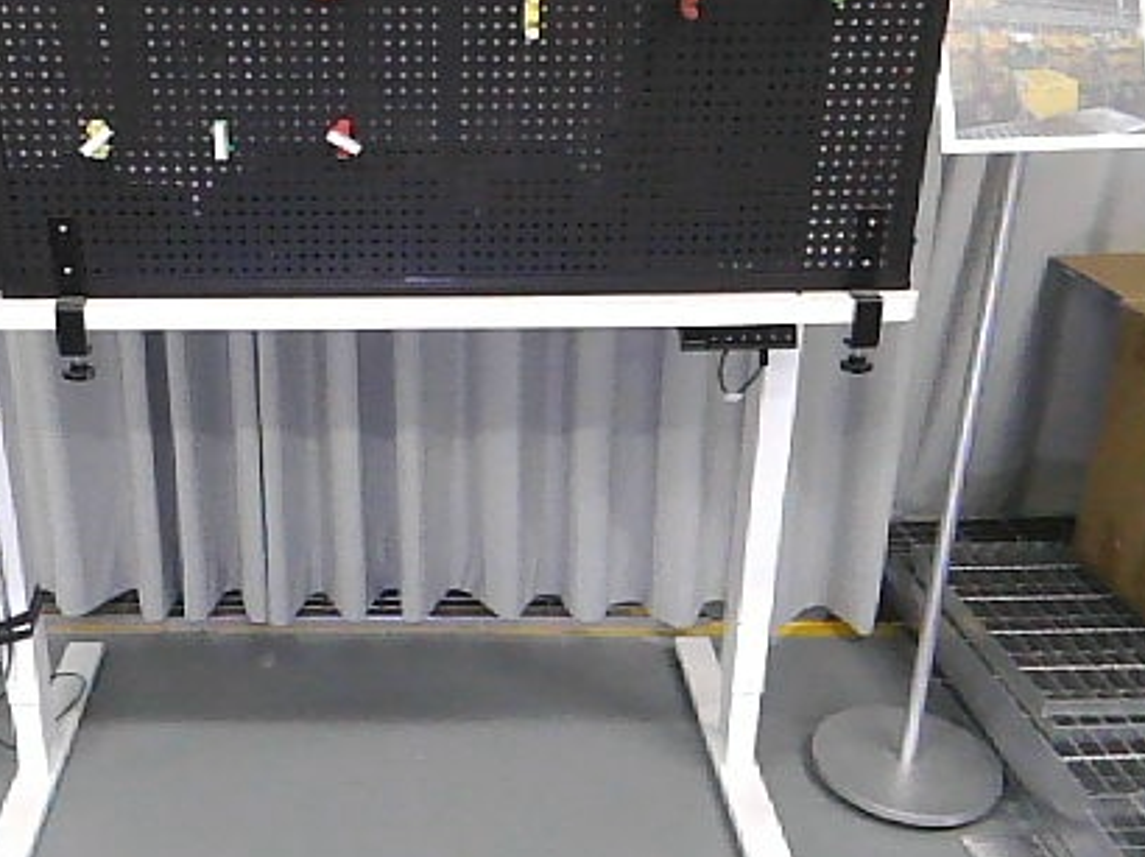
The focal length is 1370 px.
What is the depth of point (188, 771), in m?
2.134
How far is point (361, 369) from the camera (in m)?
2.281
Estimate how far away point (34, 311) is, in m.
1.483
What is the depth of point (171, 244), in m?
1.469
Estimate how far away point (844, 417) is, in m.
2.328
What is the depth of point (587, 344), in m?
2.210
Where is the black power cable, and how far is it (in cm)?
(15, 615), 195.4 cm
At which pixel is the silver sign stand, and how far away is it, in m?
(1029, 62), 1.637 m
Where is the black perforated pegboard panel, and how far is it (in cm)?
(249, 71), 141.2 cm
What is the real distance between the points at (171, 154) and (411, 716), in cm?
111.9
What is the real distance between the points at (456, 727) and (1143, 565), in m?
1.072
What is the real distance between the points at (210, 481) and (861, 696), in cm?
116.6
